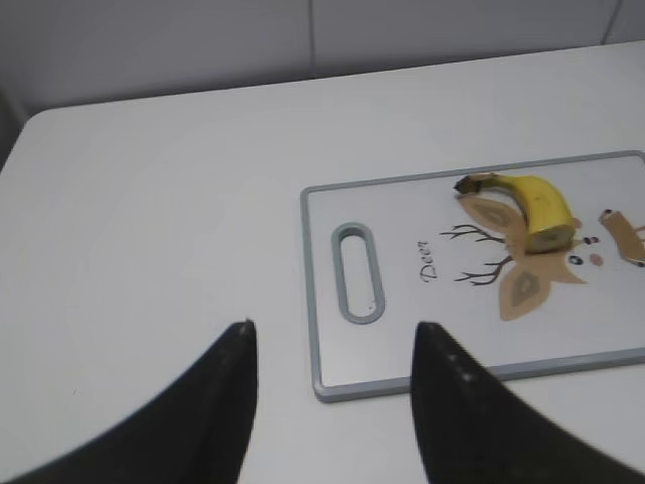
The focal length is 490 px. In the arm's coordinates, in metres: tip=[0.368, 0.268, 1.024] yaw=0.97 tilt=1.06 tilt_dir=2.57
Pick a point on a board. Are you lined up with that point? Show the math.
Board: at (437, 262)
Going straight down, the gripper lands: below the picture
Error right in the picture ~ 0.086 m
Error up in the picture ~ 0.214 m
Picture right, in the arm's axes = (cos(yaw), sin(yaw)) = (cos(0.97), sin(0.97)) = (0.565, 0.825)
Picture up, in the arm's axes = (-sin(yaw), cos(yaw)) = (-0.825, 0.565)
Move = error right * picture right + error up * picture up = 0.086 * (0.565, 0.825) + 0.214 * (-0.825, 0.565) = (-0.128, 0.192) m
Goal = tip + move = (0.368, 0.268) + (-0.128, 0.192) = (0.240, 0.460) m
Length of the move = sqrt((-0.128)**2 + 0.192**2) = 0.231 m
Lined up (within 0.02 m)? 0.231 >= 0.02, so no
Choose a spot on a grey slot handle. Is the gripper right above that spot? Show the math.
Grey slot handle: at (348, 229)
Going straight down, the gripper lands: below the picture
Error right in the picture ~ 0.006 m
Error up in the picture ~ 0.259 m
Picture right, in the arm's axes = (cos(yaw), sin(yaw)) = (cos(0.97), sin(0.97)) = (0.565, 0.825)
Picture up, in the arm's axes = (-sin(yaw), cos(yaw)) = (-0.825, 0.565)
Move = error right * picture right + error up * picture up = 0.006 * (0.565, 0.825) + 0.259 * (-0.825, 0.565) = (-0.210, 0.151) m
Goal = tip + move = (0.368, 0.268) + (-0.210, 0.151) = (0.158, 0.419) m
Length of the move = sqrt((-0.210)**2 + 0.151**2) = 0.259 m
Lined up (within 0.02 m)? 0.259 >= 0.02, so no
